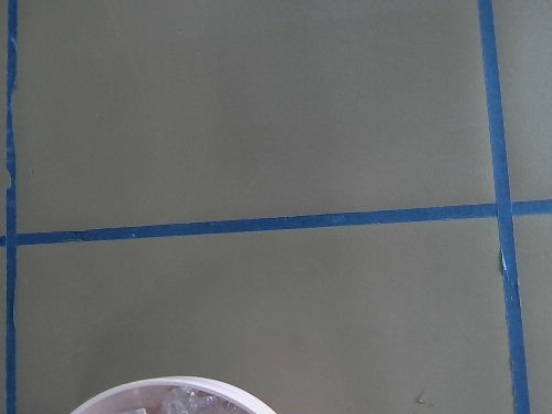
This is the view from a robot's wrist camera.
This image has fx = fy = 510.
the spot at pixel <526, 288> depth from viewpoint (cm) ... 37.0
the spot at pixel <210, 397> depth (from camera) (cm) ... 36.5
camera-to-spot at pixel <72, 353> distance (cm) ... 42.8
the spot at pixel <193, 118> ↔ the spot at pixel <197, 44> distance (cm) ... 6.3
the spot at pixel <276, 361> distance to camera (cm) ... 39.8
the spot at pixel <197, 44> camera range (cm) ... 42.5
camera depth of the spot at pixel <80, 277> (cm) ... 43.1
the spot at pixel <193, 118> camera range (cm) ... 42.2
